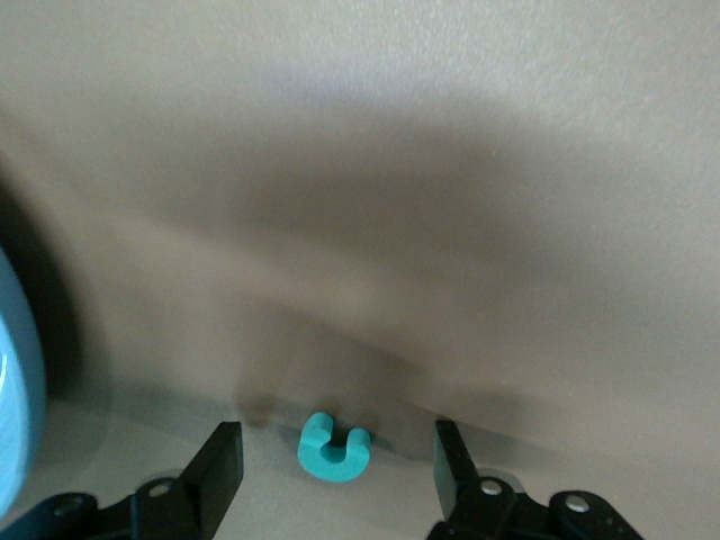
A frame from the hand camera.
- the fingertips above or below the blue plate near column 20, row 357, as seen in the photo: Below.
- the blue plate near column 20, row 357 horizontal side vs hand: Left.
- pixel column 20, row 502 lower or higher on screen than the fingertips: Lower.
